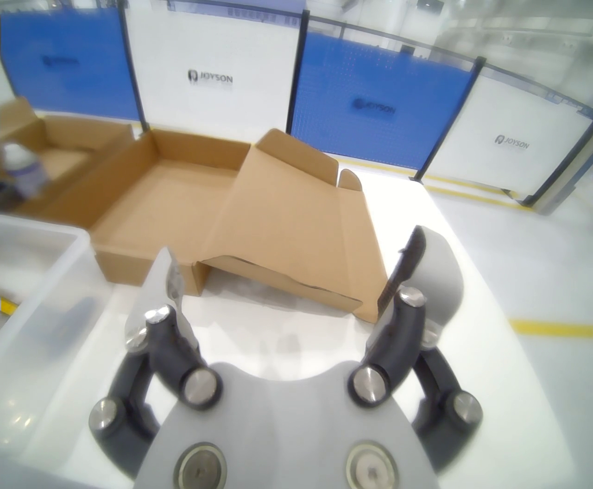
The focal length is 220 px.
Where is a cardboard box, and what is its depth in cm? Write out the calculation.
Position in the image: (268, 213)
Endpoints: (72, 186), (374, 233)
Size in pixels = √((374 − 72)² + (233 − 186)²) = 306 px
Actual size ≈ 48.7 cm
Depth = focal length × actual size / size in pixels = 220 × 48.7 / 306 = 35.0 cm
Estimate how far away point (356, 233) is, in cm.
40.7
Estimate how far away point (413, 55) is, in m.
1.759
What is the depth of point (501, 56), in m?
1.714
